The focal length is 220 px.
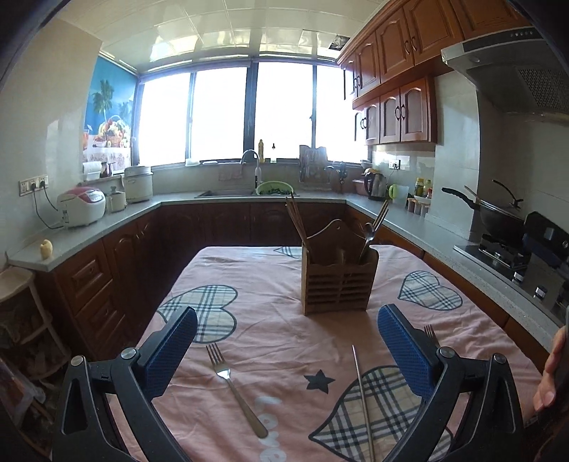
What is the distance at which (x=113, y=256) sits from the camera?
2.914 feet

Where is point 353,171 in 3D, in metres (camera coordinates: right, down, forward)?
(0.665, -0.735, 2.069)

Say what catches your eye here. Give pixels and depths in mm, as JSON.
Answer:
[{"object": "pink-clothed desk", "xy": [270, 331], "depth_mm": 411}, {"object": "wooden utensil holder", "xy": [338, 284], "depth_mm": 452}]

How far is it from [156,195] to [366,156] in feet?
7.44

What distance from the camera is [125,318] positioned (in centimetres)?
94.5

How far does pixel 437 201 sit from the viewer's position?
1019 mm

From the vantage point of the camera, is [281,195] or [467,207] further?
[281,195]

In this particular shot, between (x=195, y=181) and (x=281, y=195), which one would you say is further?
(x=195, y=181)

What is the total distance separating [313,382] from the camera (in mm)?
296

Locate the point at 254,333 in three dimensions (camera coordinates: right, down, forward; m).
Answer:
(-0.065, 0.177, 0.403)

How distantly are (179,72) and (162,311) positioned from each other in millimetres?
2551

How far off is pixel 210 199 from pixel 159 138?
1.28 m

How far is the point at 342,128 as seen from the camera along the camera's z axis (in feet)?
6.95

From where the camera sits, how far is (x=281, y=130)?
2084 millimetres

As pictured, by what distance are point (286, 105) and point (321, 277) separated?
7.153 ft

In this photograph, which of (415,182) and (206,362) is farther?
(415,182)

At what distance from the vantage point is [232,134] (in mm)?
2049

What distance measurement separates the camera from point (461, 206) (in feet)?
2.74
